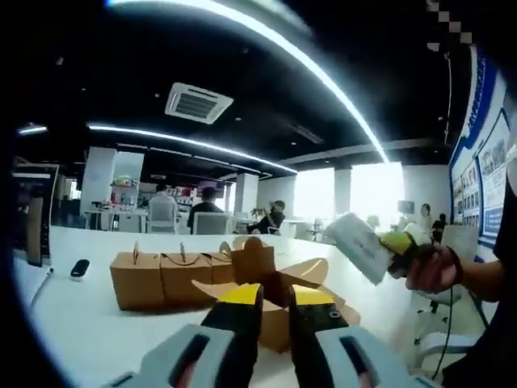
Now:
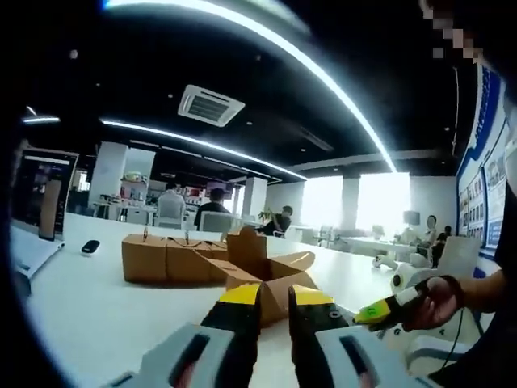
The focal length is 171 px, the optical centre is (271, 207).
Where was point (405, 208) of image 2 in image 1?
[400, 198]
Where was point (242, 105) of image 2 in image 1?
[231, 100]
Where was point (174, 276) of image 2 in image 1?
[173, 297]
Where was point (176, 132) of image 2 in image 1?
[165, 133]
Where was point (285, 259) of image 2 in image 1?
[295, 270]
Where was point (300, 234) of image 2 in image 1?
[294, 229]
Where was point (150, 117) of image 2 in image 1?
[137, 119]
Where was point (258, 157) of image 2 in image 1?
[248, 153]
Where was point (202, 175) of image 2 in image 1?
[192, 174]
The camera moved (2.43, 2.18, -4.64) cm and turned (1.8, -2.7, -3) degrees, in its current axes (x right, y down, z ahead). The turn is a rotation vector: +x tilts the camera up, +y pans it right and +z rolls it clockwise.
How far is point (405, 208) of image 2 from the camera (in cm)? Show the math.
Match in image 1: (400, 198)
Lens distortion: too large to triangulate
Depth ≈ 333.1 cm
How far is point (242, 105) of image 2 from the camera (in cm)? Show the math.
Match in image 1: (231, 100)
Lens distortion: too large to triangulate
Depth ≈ 217.2 cm
